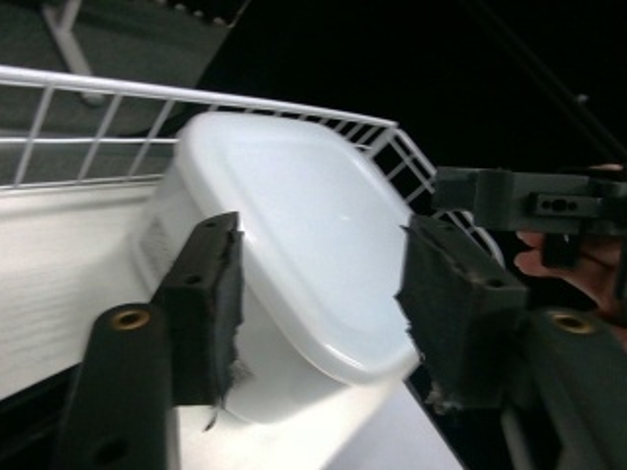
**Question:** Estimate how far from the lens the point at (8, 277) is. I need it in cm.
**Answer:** 31.1 cm.

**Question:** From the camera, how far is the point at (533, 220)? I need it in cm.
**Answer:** 20.7 cm.

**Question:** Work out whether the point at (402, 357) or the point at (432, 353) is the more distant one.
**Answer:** The point at (402, 357).

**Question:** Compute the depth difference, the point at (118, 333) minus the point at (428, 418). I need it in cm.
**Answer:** -50.4 cm.

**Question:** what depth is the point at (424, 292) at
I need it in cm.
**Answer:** 9.5 cm.

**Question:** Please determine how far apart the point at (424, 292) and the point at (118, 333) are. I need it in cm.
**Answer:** 6.2 cm.

